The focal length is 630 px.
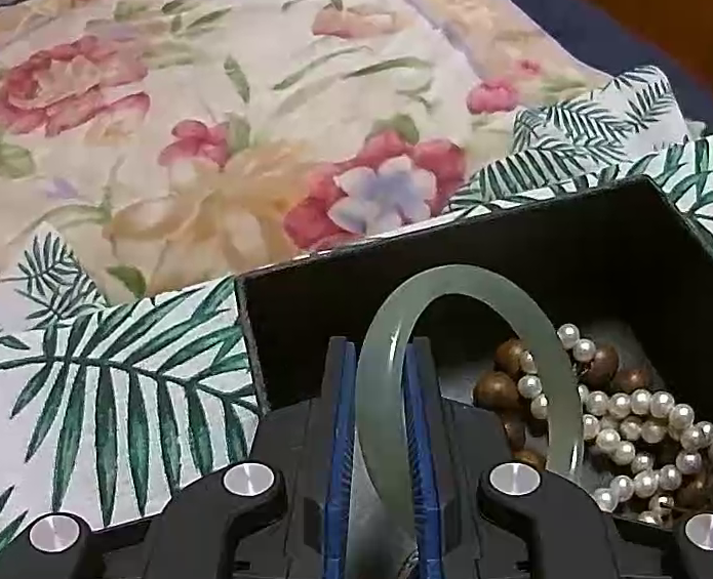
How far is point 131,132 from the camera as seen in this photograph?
75.6cm

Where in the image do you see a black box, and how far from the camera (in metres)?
[598,225], 0.181 metres

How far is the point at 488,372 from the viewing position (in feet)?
0.65

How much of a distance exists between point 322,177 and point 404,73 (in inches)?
9.62

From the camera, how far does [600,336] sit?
0.20 meters

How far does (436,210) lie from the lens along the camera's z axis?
0.62 m

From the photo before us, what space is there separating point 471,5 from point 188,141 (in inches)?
20.66

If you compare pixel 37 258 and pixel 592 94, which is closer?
pixel 37 258

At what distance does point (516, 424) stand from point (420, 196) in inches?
18.46

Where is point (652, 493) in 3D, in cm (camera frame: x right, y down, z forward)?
(8.4, 6.2, 16.2)

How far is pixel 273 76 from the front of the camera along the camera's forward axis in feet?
2.71

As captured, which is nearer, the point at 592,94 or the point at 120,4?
the point at 592,94

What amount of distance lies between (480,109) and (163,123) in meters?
0.40

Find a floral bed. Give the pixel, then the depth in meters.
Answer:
[197, 95], 0.802 meters

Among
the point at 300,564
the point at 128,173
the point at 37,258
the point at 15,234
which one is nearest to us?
the point at 300,564

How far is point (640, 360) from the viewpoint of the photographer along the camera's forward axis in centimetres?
19.5

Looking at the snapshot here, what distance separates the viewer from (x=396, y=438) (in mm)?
123

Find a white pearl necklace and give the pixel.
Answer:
(652, 431)

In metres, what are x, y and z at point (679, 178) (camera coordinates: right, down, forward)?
(0.146, -0.047, 0.256)

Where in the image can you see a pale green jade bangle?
(511, 312)

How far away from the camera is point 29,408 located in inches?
7.87
